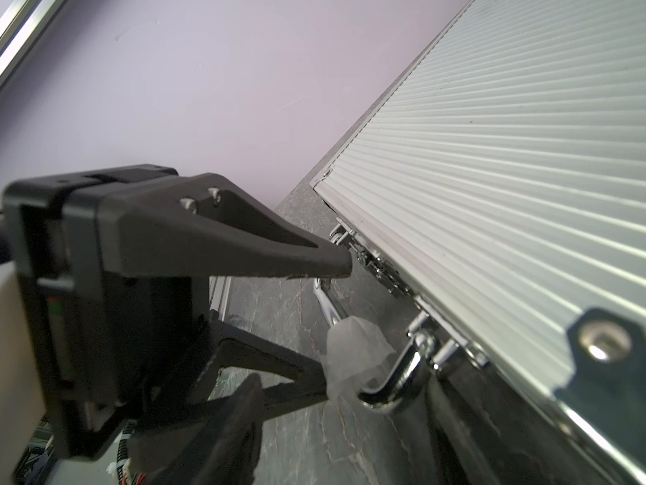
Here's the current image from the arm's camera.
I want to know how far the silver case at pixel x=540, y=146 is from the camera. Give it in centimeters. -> I'd say 7.5 cm.
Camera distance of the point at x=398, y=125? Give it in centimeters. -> Close to 14.8 cm.
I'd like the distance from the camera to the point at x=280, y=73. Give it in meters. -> It's roughly 0.469 m from the lens.
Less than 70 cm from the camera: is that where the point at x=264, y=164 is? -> yes
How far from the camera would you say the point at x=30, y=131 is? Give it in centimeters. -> I'd say 45.6 cm.
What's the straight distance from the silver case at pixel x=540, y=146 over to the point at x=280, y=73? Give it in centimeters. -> About 48.4 cm apart.
